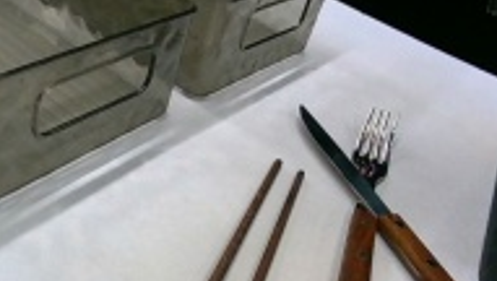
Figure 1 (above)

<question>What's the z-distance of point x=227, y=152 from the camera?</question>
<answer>Point x=227, y=152 lies at roughly 35.4 cm from the camera.</answer>
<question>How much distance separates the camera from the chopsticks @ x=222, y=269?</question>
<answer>Seen from the camera, the chopsticks @ x=222, y=269 lie at a depth of 27.6 cm.</answer>
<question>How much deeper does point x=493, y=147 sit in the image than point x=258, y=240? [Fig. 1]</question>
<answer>From the camera, point x=493, y=147 is more distant than point x=258, y=240 by 15.3 cm.</answer>
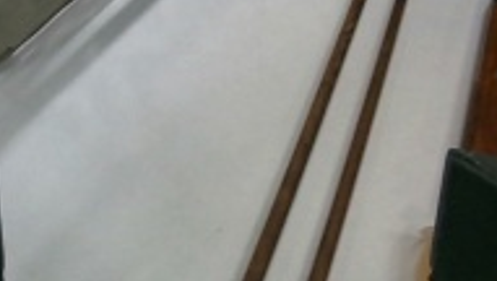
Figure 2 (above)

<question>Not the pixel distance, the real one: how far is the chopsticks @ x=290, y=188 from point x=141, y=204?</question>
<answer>The real-world distance between the chopsticks @ x=290, y=188 and point x=141, y=204 is approximately 5.3 cm.</answer>
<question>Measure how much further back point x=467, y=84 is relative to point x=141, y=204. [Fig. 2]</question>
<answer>Point x=467, y=84 is more remote from the camera than point x=141, y=204 by 4.7 cm.</answer>
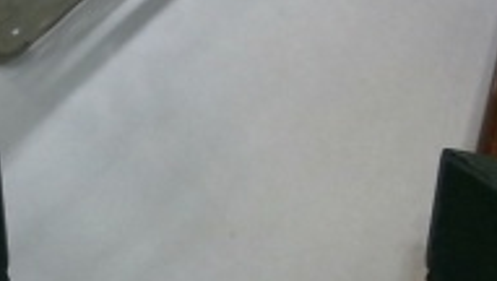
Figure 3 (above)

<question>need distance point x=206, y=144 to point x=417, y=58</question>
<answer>The direct distance between point x=206, y=144 and point x=417, y=58 works out to 9.5 cm.</answer>
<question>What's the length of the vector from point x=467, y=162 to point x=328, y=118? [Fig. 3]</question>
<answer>Between point x=467, y=162 and point x=328, y=118, the distance is 14.1 cm.</answer>
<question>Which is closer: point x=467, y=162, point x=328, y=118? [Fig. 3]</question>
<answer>Of point x=328, y=118 and point x=467, y=162, the one nearer the lens is point x=467, y=162.</answer>
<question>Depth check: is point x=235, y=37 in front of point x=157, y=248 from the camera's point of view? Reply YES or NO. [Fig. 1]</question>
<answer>NO</answer>
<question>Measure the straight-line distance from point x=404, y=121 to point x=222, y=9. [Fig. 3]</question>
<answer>Point x=222, y=9 lies at a distance from point x=404, y=121 of about 8.3 cm.</answer>
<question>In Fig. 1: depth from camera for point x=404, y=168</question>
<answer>The scene depth at point x=404, y=168 is 39.6 cm.</answer>
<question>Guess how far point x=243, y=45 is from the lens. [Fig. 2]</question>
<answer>The depth of point x=243, y=45 is 22.5 cm.</answer>
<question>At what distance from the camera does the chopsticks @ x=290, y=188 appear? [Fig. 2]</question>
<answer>Seen from the camera, the chopsticks @ x=290, y=188 lie at a depth of 20.5 cm.</answer>
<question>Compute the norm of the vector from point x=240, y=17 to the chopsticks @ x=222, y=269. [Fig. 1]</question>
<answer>The segment joining point x=240, y=17 and the chopsticks @ x=222, y=269 has a length of 17.0 cm.</answer>
